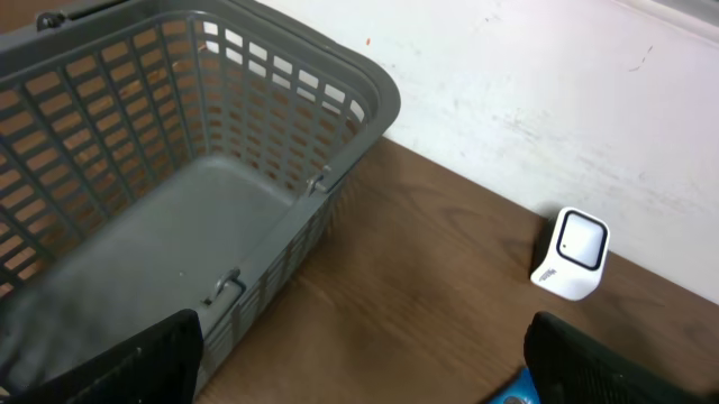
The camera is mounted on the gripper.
Of point 3,250 and point 561,216, the lower depth value goes to point 3,250.
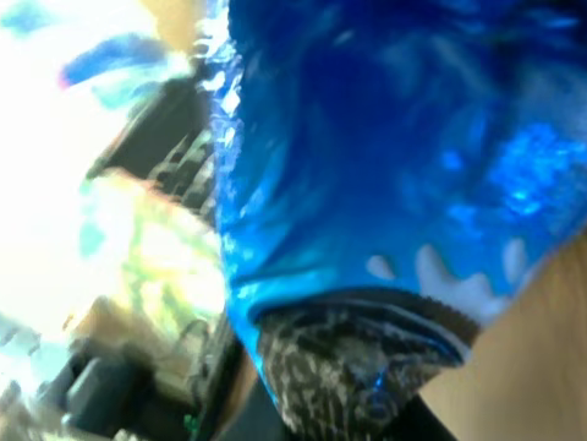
Of point 574,419 and point 115,422, the lower depth value goes to point 574,419.
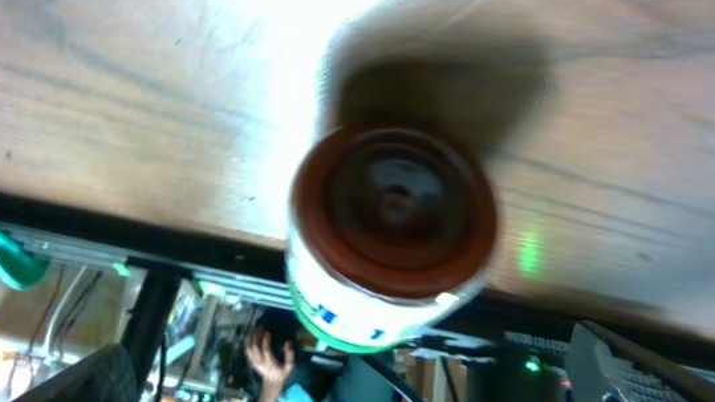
Of point 545,239 and point 52,358, the lower depth value goes to point 545,239.
